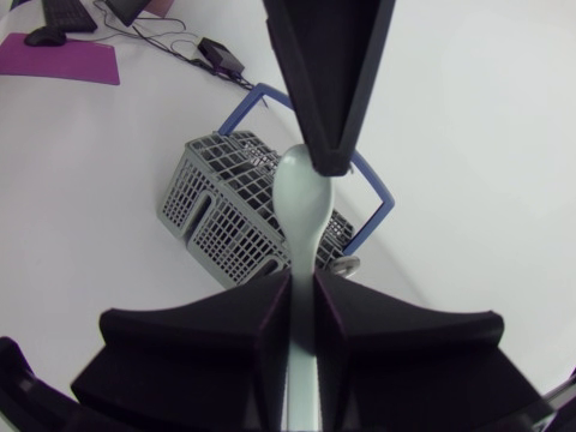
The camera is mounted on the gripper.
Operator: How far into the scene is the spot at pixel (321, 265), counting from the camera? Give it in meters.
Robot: 0.290 meters.
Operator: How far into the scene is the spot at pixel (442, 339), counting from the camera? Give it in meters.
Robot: 0.037 meters.
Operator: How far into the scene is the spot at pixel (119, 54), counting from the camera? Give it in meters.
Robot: 0.539 meters.
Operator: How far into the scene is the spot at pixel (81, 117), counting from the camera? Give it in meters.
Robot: 0.339 meters.
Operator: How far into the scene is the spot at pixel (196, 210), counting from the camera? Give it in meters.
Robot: 0.304 meters.
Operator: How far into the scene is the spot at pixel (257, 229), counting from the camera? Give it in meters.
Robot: 0.281 meters.
